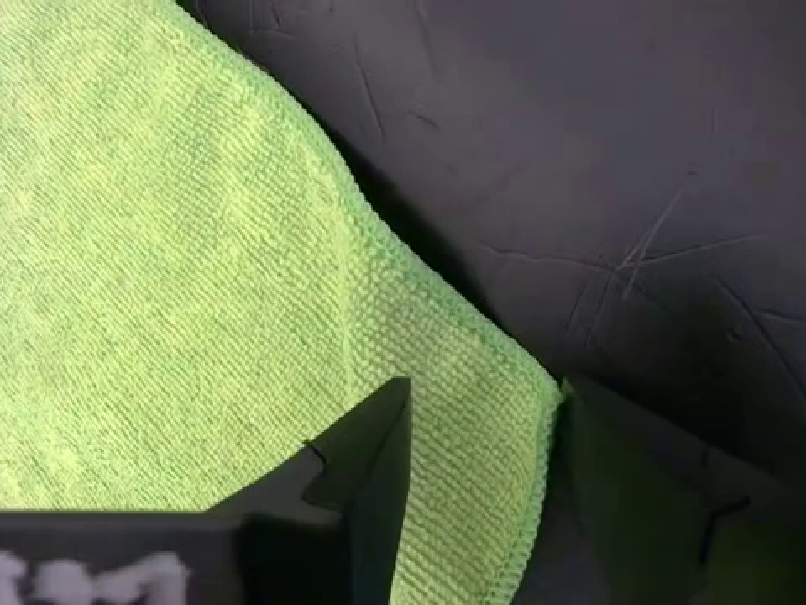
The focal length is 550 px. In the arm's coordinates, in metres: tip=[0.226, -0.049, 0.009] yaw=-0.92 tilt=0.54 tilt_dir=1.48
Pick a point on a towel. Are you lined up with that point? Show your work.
Towel: at (167, 296)
Where the gripper would land: (494, 394)
Error right in the picture ≈ -0.096 m
Error up in the picture ≈ 0.021 m
Picture right, in the arm's axes = (cos(yaw), sin(yaw)) = (cos(-0.92), sin(-0.92)) = (0.606, -0.796)
Picture up, in the arm's axes = (-sin(yaw), cos(yaw)) = (0.796, 0.606)
Move = error right · picture right + error up · picture up = -0.096 · (0.606, -0.796) + 0.021 · (0.796, 0.606) = (-0.041, 0.089) m
Target = tip + move = (0.226, -0.049) + (-0.041, 0.089) = (0.185, 0.040) m
Length of the move = √((-0.041)² + 0.089²) = 0.098 m
Lined up (within 0.02 m)? 0.098 ≥ 0.02, so no
